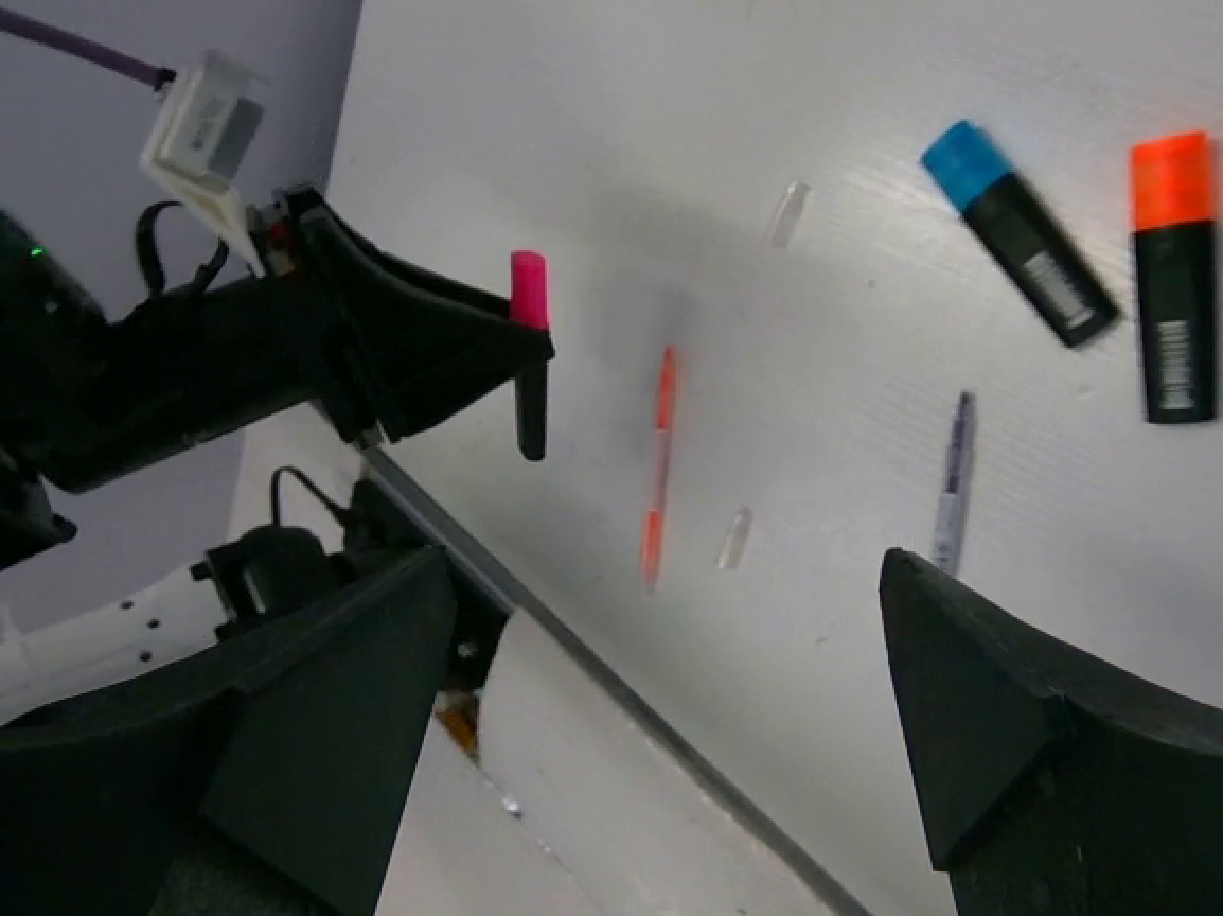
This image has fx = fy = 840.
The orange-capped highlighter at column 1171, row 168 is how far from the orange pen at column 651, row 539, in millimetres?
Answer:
I'd say 314mm.
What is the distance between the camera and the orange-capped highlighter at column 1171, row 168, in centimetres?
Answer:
I'd estimate 29.8cm.
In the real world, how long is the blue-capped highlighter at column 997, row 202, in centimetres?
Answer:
I make the blue-capped highlighter at column 997, row 202 about 10.4cm.
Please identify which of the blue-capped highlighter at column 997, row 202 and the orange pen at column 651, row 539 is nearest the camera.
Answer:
The blue-capped highlighter is the nearer one.
